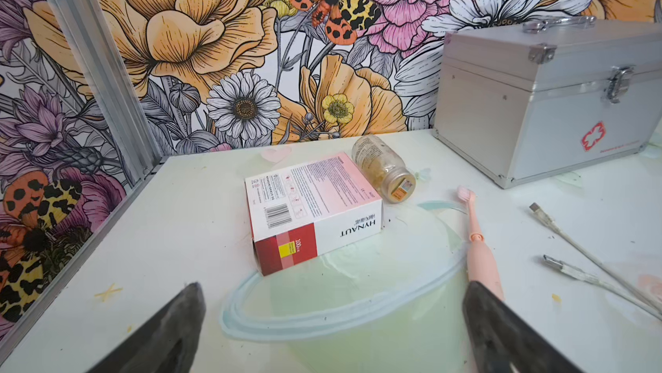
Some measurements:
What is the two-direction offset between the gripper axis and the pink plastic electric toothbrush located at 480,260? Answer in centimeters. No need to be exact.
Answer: 13cm to the right and 10cm down
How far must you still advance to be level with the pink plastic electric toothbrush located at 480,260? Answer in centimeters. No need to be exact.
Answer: 11cm
